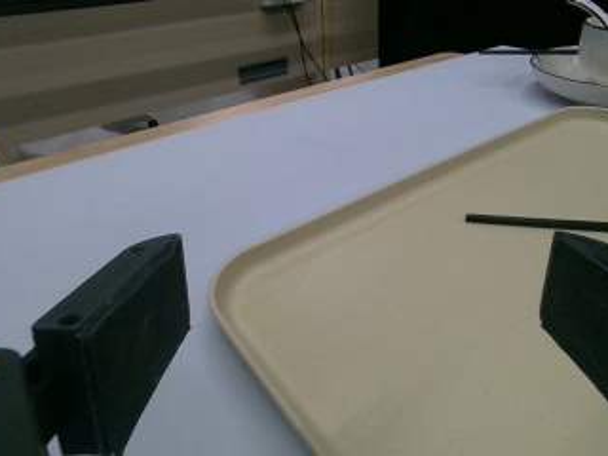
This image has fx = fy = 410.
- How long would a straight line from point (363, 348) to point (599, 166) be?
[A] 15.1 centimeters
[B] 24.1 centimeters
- [B] 24.1 centimeters
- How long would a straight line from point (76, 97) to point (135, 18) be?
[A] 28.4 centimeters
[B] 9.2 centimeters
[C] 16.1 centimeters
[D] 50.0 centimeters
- [A] 28.4 centimeters
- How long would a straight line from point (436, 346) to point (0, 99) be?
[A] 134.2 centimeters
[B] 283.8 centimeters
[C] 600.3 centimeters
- [A] 134.2 centimeters
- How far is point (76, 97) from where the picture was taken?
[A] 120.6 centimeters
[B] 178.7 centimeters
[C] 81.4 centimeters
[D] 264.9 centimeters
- [A] 120.6 centimeters
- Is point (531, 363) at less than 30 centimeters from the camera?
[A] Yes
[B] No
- [A] Yes
